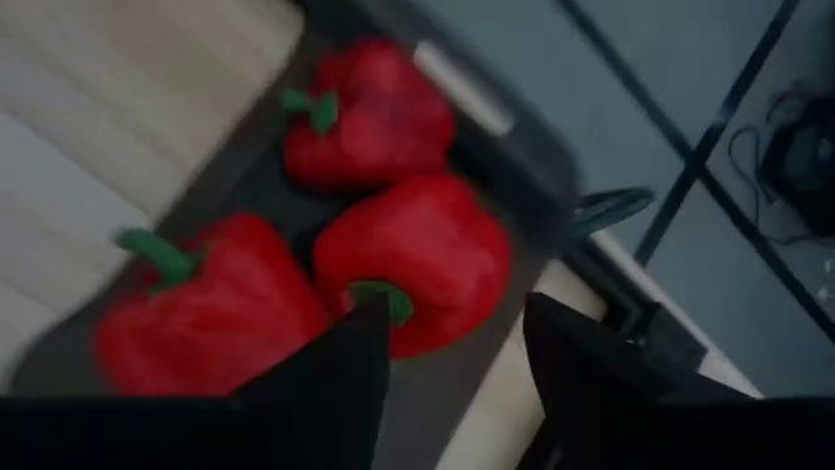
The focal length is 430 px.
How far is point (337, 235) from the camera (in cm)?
17.2
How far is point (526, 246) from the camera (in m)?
0.207
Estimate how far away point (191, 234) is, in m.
0.201
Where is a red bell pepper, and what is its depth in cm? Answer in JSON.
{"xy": [375, 136], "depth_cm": 17.6}
